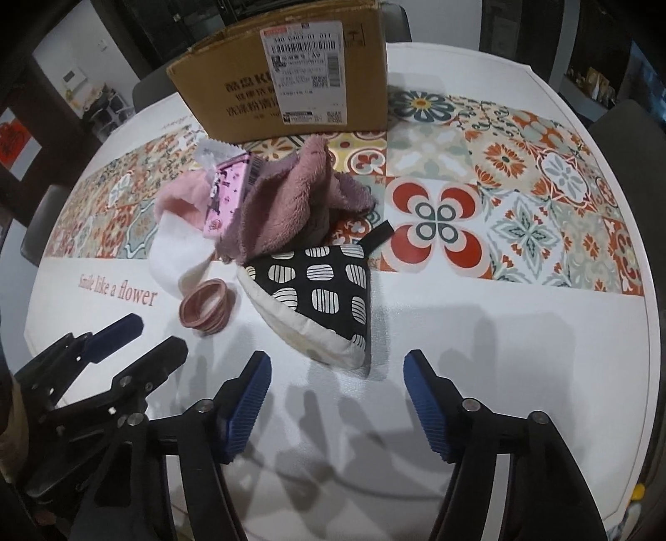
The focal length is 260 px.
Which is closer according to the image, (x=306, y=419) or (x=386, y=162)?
(x=306, y=419)

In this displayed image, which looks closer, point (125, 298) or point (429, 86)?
point (125, 298)

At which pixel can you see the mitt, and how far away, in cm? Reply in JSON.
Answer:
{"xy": [321, 291], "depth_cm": 14.5}

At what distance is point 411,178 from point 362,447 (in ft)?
0.75

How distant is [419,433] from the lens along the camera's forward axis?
148mm

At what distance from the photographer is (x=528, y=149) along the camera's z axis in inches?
8.30

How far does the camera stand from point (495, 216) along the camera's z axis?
190mm

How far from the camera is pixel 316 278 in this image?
0.15m

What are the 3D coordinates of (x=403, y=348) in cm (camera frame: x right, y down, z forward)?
(4.7, 4.3, 17.0)

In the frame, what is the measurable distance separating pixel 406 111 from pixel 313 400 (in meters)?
0.33

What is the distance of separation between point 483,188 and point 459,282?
104 mm

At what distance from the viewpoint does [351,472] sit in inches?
5.74

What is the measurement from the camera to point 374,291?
188 mm

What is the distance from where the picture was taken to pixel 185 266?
20.7 cm

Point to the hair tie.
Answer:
[206, 308]

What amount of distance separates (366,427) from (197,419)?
12.4 centimetres

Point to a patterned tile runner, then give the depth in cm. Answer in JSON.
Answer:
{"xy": [520, 200], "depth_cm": 19.1}

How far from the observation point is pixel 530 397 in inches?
5.45

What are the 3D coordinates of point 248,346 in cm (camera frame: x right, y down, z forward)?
(-6.9, 4.6, 19.0)

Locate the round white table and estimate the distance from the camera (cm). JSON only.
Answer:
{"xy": [500, 354], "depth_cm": 15.5}

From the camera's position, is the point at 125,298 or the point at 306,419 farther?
the point at 125,298
